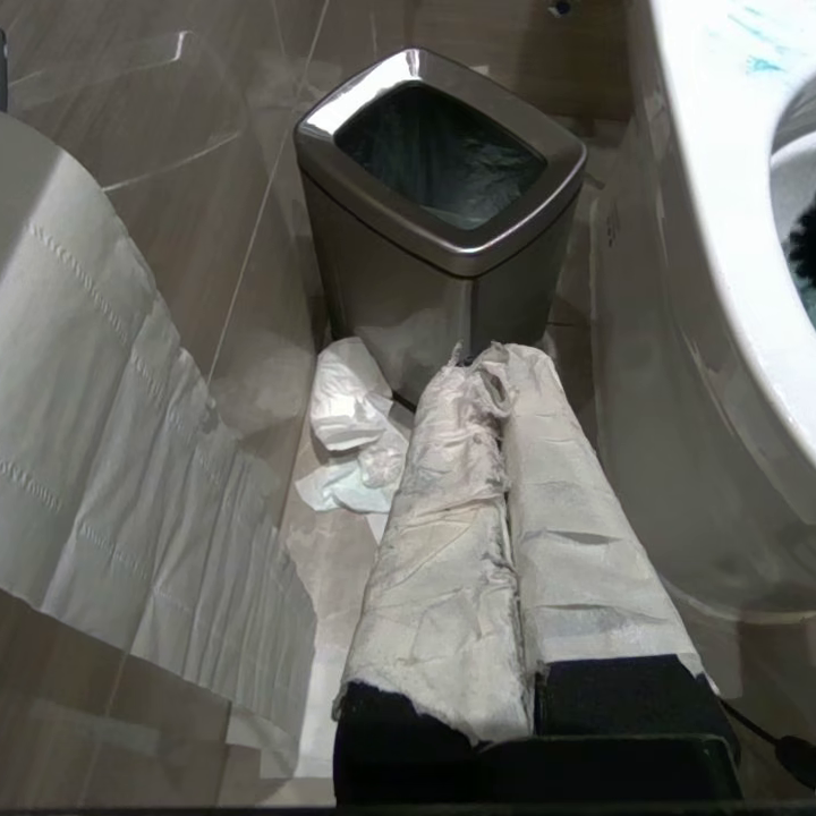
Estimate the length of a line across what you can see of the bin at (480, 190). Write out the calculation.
True span ≈ 27.1 cm
Opposite edges: (320, 269), (580, 142)
Span in pixels = √((580 − 320)² + (269 − 142)²) = 289 px
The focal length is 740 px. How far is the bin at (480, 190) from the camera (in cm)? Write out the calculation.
Depth = focal length × true span ÷ span in pixels = 740 × 27.1 ÷ 289 = 69.4 cm
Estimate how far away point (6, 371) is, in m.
0.166
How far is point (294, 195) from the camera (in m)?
0.715
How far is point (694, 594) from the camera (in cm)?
77.9
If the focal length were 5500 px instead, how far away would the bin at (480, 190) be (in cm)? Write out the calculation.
Depth = focal length × true span ÷ span in pixels = 5500 × 27.1 ÷ 289 = 515.7 cm
